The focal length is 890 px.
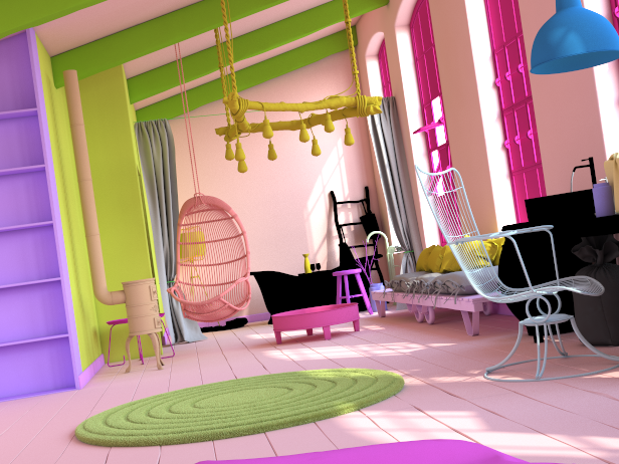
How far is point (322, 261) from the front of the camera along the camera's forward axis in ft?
43.2

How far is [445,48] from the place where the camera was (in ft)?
30.5

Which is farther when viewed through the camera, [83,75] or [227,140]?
[227,140]

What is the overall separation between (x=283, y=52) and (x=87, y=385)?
22.6 ft

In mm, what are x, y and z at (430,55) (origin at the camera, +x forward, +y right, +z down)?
(10569, 1432, -2084)

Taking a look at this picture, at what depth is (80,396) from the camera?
6.84 metres

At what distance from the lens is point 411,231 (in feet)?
37.1

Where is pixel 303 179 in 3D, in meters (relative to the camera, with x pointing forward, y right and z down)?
(13.18, -0.08, -0.78)

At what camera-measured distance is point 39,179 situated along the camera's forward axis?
7571mm

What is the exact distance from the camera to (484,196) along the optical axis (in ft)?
28.7

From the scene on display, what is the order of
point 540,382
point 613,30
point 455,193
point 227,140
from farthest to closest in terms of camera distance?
point 455,193, point 227,140, point 613,30, point 540,382

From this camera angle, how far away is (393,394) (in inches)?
189

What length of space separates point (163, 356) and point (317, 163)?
15.6ft

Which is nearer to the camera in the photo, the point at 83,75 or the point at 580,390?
the point at 580,390

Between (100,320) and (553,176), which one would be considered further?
(100,320)

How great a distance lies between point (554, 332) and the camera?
21.2 ft

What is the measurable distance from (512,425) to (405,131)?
7.91m

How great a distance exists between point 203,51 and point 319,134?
2.88 m

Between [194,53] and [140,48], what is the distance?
2151 mm

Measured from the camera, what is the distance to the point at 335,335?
8889 millimetres

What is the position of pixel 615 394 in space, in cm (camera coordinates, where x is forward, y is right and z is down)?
(399, 138, 73)

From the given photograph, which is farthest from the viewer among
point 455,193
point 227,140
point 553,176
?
point 455,193

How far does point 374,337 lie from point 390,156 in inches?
151
